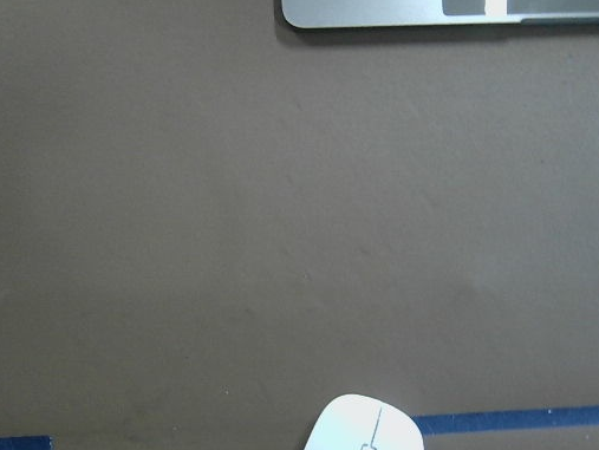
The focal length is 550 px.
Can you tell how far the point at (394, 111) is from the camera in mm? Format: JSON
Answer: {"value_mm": 294}
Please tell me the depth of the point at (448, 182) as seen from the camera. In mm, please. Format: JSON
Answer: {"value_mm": 291}
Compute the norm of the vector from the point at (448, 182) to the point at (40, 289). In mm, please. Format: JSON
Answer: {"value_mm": 217}
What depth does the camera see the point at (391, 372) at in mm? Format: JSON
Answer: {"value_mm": 279}
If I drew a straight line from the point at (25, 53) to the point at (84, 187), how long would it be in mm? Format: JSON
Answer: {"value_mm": 79}
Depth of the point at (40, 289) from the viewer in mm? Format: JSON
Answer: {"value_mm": 278}
